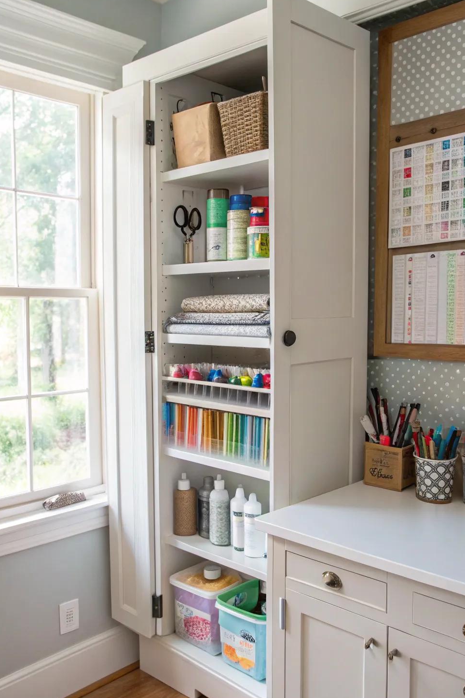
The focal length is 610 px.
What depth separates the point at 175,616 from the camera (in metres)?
2.24

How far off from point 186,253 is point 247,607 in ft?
4.16

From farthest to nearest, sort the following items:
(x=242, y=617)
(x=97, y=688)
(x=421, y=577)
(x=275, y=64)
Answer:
(x=97, y=688) → (x=242, y=617) → (x=275, y=64) → (x=421, y=577)

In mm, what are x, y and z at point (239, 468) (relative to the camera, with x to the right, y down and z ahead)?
(23, 365, 1851)

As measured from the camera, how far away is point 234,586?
2.11m

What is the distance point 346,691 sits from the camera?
56.6 inches

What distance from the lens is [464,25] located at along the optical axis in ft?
5.60

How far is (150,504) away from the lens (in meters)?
2.19

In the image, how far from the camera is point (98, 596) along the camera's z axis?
7.79 ft

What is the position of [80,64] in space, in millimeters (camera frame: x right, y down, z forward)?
(-556, -1043, 2247)

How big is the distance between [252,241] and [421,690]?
1.25 m

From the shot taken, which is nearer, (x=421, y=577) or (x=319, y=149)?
(x=421, y=577)

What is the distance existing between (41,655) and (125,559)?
1.42 ft

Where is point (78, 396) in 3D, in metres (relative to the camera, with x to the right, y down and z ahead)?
(-0.61, 0.19, 2.40)

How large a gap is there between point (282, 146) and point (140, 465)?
1.21m

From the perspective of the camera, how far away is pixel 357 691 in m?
1.41

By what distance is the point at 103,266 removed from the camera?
2323 mm

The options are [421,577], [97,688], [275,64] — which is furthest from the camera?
[97,688]

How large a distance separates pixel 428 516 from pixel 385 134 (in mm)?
1156

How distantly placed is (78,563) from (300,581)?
1.12 metres

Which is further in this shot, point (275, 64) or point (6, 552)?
point (6, 552)

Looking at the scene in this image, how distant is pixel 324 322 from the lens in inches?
71.6
